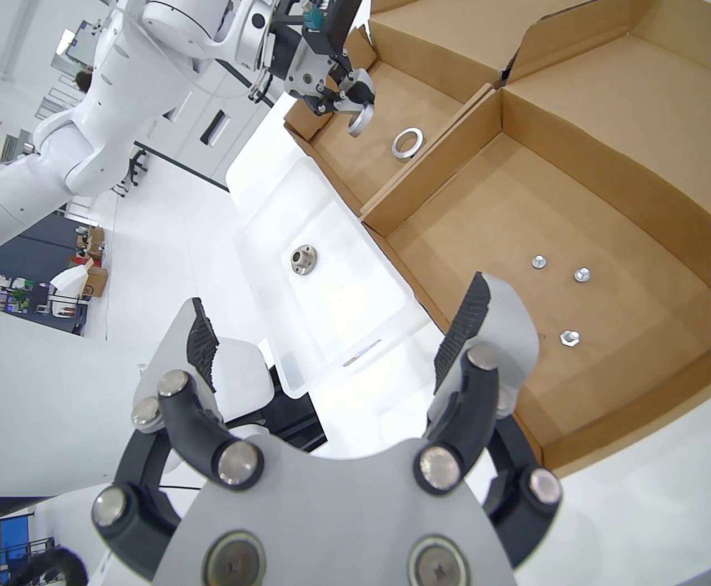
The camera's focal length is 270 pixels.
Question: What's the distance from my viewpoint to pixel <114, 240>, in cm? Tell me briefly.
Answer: The range from the camera to pixel <114, 240> is 414.5 centimeters.

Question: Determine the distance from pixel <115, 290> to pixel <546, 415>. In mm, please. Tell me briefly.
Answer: Pixel <115, 290> and pixel <546, 415> are 4641 millimeters apart.

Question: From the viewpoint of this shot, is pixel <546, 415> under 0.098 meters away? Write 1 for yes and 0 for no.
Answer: 0

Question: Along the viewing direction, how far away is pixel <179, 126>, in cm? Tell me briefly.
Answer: Pixel <179, 126> has a depth from the camera of 83.9 centimeters.

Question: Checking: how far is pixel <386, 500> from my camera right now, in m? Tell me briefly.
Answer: Measured from the camera, pixel <386, 500> is 0.051 meters away.

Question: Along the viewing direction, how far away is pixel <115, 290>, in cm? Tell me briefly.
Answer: The depth of pixel <115, 290> is 354.3 centimeters.

